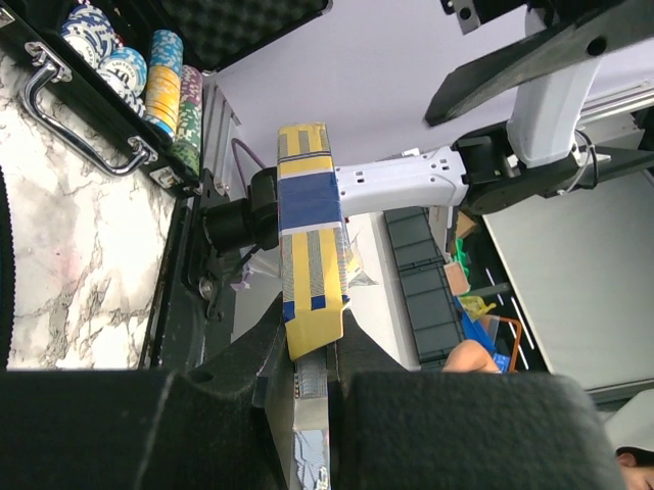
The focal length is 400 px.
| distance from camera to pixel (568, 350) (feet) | 7.9 |
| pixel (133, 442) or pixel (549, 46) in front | pixel (133, 442) |
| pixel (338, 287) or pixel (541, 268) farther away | pixel (541, 268) |
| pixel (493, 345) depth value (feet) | 8.0 |
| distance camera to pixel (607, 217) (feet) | 9.3 |
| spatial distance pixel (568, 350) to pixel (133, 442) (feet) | 9.4 |
